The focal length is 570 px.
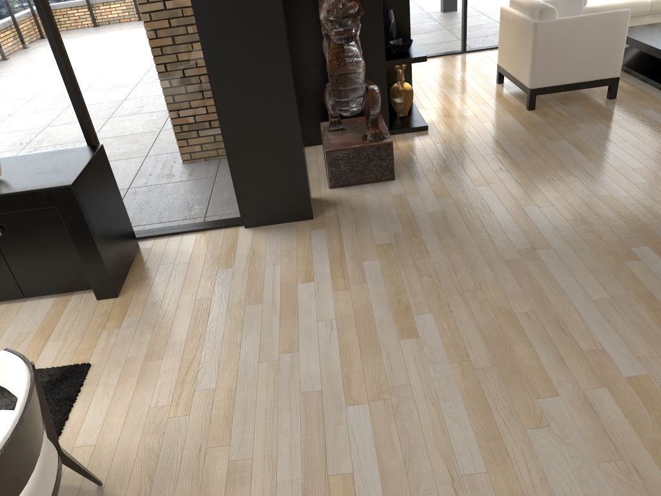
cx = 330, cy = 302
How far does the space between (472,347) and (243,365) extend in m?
1.11

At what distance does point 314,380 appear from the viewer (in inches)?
105

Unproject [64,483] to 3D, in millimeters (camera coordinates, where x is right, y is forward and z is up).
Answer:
(-1088, 2335, -740)

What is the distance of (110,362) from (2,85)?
1905 millimetres

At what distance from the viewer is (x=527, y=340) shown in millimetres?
2715

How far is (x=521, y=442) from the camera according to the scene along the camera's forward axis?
2.23m

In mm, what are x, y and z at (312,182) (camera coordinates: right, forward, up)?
(-140, 4508, 950)

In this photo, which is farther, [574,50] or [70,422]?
[574,50]

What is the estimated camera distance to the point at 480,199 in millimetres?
3940

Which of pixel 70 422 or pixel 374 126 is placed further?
pixel 374 126

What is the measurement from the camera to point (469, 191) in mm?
4057

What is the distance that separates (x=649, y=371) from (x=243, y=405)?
5.84 feet

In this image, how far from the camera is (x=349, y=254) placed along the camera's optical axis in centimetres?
354

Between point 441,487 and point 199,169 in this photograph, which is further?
point 199,169

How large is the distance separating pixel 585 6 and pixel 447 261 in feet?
15.1

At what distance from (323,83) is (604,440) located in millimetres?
3748

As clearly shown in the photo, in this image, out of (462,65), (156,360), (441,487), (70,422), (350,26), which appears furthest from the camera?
(462,65)

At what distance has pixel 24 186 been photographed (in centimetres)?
308

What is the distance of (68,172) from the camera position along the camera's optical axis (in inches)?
125

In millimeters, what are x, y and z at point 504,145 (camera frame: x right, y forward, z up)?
(1422, 4657, 1282)

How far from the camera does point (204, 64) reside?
11.3 feet

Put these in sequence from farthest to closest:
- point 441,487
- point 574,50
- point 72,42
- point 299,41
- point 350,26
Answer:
point 574,50 → point 299,41 → point 350,26 → point 72,42 → point 441,487

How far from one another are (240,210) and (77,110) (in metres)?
1.17
